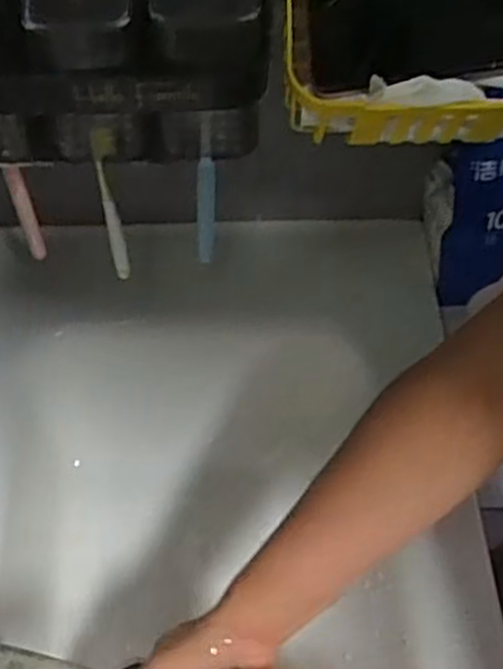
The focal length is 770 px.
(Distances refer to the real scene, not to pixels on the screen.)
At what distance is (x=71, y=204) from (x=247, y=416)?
10.11 inches

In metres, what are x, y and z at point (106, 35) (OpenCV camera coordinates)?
(-0.080, -0.164, 0.424)

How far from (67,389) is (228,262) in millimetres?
192

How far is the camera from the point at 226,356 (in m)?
0.738

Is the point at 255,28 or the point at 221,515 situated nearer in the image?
the point at 255,28

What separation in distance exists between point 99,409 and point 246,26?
405 mm

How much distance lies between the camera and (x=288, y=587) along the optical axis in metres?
0.484

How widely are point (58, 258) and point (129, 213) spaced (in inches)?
3.22

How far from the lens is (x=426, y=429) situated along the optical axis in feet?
1.475

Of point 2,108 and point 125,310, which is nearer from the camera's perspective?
point 2,108

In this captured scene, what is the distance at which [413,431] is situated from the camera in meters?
0.453

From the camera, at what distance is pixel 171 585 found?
0.699 metres

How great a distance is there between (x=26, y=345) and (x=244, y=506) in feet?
0.834

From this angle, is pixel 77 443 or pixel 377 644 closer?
pixel 377 644

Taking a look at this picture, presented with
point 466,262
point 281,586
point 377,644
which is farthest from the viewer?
point 466,262

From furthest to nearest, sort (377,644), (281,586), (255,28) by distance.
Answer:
(377,644)
(281,586)
(255,28)

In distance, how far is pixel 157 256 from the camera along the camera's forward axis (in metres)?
0.719

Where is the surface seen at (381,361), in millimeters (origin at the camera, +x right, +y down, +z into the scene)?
(123, 27, 750)

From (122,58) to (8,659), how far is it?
342 mm

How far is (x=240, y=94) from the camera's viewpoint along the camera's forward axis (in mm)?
469

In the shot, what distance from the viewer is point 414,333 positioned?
748 mm

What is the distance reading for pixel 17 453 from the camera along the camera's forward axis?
69.5cm

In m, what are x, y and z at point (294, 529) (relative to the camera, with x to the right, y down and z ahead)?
(0.027, 0.123, 0.484)
